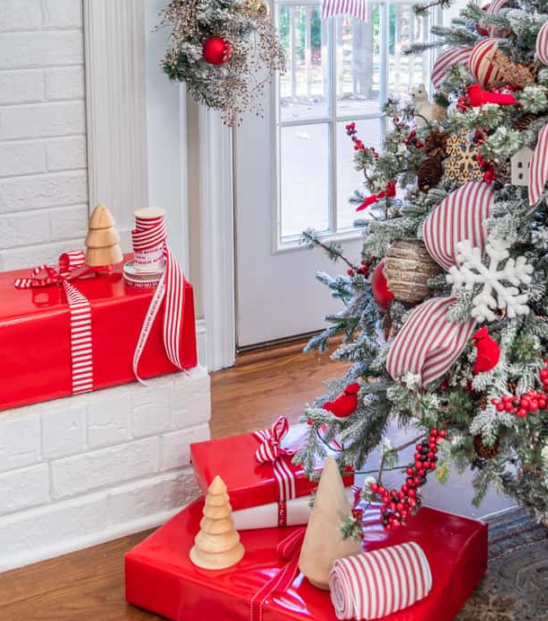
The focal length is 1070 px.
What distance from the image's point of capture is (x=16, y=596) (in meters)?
2.04

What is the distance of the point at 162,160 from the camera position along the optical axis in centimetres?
280

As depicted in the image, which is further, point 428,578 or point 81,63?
point 81,63

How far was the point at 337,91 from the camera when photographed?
10.8 ft

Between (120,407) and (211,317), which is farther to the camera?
(211,317)

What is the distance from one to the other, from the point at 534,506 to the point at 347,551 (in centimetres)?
33

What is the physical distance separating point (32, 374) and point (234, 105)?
0.99 metres

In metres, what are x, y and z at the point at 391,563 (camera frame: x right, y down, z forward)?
(0.20, 0.43, 1.79)

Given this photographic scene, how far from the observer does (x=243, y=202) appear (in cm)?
313

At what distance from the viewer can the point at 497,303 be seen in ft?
5.89

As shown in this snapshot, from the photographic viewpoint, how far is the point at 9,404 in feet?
6.88

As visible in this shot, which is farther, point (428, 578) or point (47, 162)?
point (47, 162)

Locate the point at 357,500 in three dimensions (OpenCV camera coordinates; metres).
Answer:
(0.16, 0.37, 2.09)

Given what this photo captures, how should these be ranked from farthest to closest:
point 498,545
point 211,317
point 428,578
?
point 211,317
point 498,545
point 428,578

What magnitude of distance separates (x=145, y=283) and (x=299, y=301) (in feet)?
3.83

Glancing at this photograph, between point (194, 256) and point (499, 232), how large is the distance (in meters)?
1.38

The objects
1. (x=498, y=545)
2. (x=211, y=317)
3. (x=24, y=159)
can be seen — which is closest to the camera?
(x=498, y=545)

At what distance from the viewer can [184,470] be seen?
2.32 m

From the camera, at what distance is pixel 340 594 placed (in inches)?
68.9

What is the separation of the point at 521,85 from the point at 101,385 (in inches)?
39.9

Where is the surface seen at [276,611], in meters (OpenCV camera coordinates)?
(0.00, 0.50, 1.78)

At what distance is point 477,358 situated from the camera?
1.76 metres

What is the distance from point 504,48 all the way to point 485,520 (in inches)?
39.5
